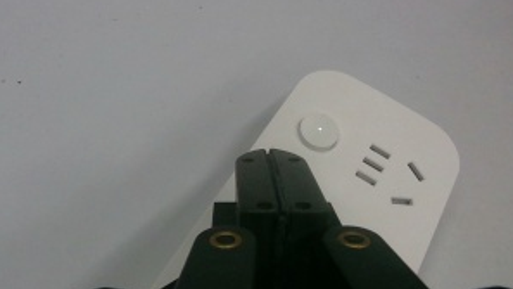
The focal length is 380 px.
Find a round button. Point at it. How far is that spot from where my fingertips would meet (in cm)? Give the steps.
Where the fingertips would meet: at (256, 182), depth ≈ 10.8 cm
Round button: at (318, 132), depth ≈ 13.6 cm
Ahead = object depth - fingertip depth = 13.6 - 10.8 = 2.8 cm
Right of the fingertips ≈ 2.4 cm
Down from the fingertips ≈ -2.0 cm
Distance = √(ahead² + right² + down²) = √(2.8² + 2.4² + (-2.0)²) = 4.2 cm
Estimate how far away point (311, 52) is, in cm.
19.3
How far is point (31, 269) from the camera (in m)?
0.14
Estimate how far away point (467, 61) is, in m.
0.20
